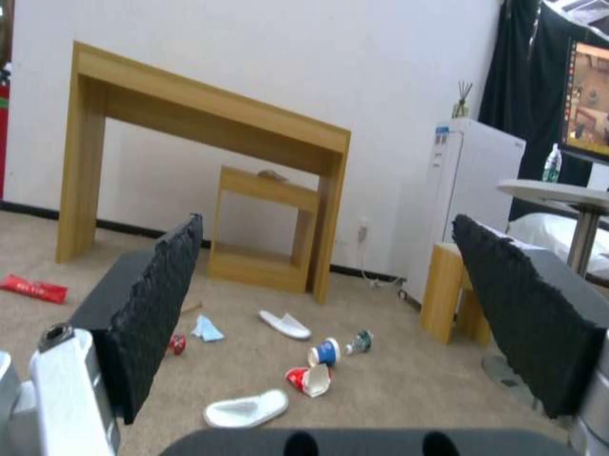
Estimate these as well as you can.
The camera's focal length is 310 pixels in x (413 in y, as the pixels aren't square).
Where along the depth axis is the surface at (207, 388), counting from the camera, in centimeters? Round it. Its depth is about 93 centimeters.
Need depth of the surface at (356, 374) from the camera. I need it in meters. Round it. About 1.21 meters from the camera.
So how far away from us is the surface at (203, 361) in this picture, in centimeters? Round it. It's about 105 centimeters away.
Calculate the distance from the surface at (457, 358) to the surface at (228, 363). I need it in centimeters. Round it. Straight line: 119 centimeters.
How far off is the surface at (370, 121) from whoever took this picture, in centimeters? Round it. Close to 238 centimeters.
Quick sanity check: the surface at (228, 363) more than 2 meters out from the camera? No.
